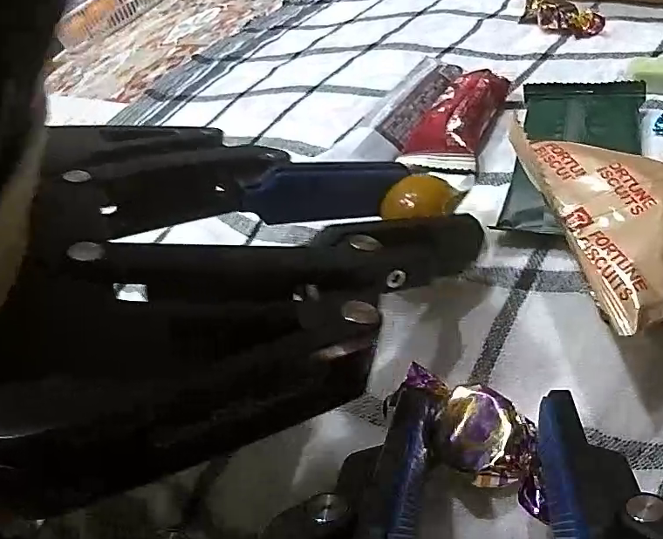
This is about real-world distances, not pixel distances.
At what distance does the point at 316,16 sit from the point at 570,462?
1.290 ft

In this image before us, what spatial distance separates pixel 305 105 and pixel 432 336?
0.174 meters

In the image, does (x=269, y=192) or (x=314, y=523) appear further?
(x=269, y=192)

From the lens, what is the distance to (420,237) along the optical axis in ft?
0.420

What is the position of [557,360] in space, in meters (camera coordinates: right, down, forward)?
(0.058, 0.024, 0.129)

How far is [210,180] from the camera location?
142mm

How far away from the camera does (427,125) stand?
20.5 centimetres

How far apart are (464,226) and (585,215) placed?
0.038 meters

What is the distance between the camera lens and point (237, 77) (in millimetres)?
355

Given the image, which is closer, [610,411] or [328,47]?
[610,411]

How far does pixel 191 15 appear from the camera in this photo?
59.7cm

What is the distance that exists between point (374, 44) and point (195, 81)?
15.1cm

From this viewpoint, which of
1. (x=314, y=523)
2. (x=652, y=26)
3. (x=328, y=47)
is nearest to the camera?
(x=314, y=523)

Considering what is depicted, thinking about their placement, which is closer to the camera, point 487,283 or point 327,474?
point 327,474

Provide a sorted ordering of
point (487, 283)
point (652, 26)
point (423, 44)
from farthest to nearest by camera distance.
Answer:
point (423, 44), point (652, 26), point (487, 283)

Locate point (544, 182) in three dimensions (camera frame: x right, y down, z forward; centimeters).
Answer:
(4.9, -2.0, 11.6)

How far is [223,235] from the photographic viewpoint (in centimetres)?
22.5

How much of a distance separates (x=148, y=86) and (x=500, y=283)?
393 mm

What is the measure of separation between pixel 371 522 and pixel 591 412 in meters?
0.069

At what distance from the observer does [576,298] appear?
0.139 metres

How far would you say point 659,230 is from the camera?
9.8 cm

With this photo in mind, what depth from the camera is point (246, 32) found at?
42.9 cm

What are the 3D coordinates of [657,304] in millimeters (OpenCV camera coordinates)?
(63, 7, 92)
